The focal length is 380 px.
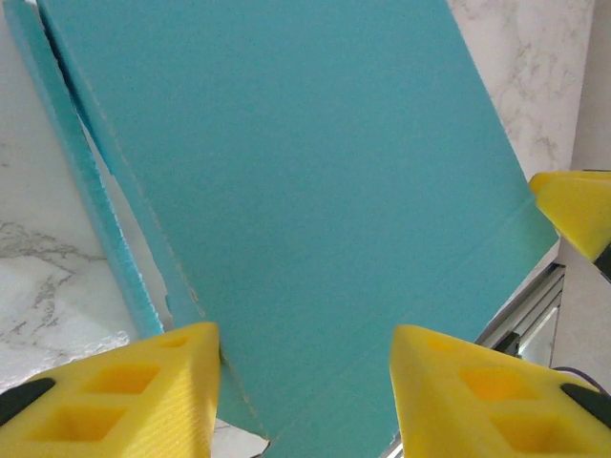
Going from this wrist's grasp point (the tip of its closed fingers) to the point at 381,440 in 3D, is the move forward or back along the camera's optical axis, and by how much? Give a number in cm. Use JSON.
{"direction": "forward", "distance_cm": 1.9}

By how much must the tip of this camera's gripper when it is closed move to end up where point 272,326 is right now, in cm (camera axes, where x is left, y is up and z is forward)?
(1.0, 0.1, 1.1)

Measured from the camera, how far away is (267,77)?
124 mm

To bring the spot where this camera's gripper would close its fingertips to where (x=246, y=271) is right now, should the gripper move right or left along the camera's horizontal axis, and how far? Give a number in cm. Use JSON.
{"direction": "left", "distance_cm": 1.7}

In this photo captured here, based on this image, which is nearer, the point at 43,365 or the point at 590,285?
the point at 43,365

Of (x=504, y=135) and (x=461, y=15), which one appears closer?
(x=504, y=135)

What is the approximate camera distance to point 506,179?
0.187 m

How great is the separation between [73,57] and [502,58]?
13.64 inches

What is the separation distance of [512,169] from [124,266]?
189 mm

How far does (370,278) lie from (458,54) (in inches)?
5.33

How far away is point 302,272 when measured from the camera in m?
0.115

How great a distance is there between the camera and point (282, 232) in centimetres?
11.5

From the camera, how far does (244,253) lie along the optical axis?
0.106 metres

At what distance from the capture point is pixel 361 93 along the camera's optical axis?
147 millimetres

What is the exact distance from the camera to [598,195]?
0.158 m

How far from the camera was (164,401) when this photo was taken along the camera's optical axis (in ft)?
0.198

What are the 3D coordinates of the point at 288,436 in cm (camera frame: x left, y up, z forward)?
(0.4, -5.7, 10.2)

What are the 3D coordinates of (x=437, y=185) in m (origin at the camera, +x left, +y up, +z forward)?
(-0.057, 0.018, 0.159)

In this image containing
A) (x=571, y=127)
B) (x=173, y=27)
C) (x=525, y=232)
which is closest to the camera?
(x=173, y=27)

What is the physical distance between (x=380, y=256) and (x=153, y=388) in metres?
0.090

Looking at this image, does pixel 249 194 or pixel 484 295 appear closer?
pixel 249 194

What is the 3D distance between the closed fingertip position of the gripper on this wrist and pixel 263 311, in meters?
0.017

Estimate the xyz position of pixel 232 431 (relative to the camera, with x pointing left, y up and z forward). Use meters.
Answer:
(0.038, -0.109, 0.198)

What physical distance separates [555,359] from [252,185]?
30.71 inches

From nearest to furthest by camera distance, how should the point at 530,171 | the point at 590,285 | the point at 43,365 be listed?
the point at 43,365 → the point at 530,171 → the point at 590,285

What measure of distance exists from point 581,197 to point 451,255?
0.069 meters

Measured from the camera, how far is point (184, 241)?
98 mm
